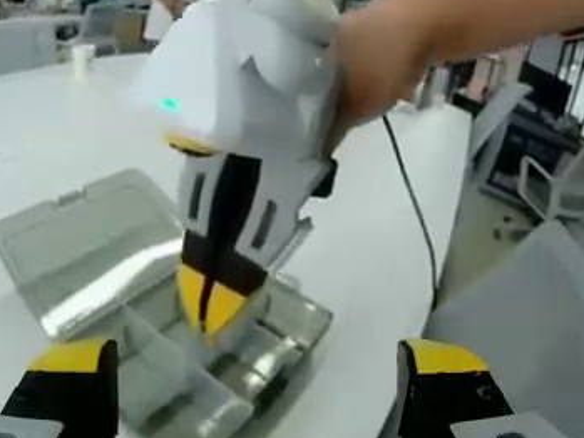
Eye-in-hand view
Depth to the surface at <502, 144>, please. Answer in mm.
Around 2532 mm.
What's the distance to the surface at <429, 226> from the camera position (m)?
Maybe 0.511 m.
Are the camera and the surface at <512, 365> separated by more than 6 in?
Yes.
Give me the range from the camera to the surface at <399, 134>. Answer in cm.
It's about 88.3 cm away.
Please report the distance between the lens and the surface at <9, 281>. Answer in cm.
24.9 cm, roughly.
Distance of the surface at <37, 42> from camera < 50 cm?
No.
